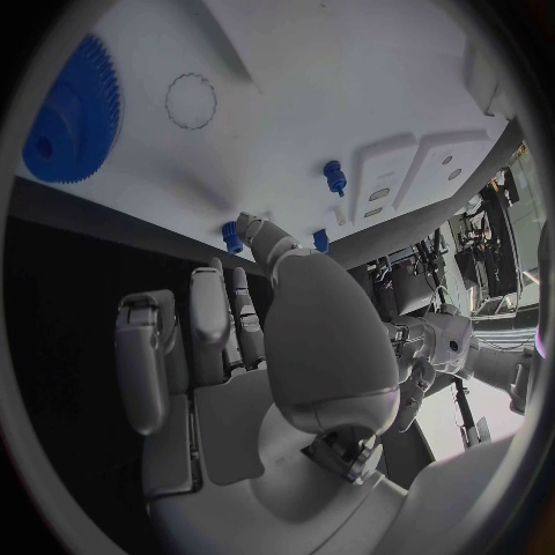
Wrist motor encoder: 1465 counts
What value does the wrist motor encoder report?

1465 counts

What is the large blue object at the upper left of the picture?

A gear

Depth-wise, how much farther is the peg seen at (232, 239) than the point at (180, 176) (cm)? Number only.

6.0

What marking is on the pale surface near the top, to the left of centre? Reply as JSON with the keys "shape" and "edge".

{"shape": "circle", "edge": "wavy or toothed outline"}

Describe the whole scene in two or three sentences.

A fisheye view shows a grey robotic hand with jointed fingers reaching toward a pale work surface that holds blue plastic parts, including a toothed wheel. Another robotic hand is visible on the right. Dark equipment and cables fill the background on that side.

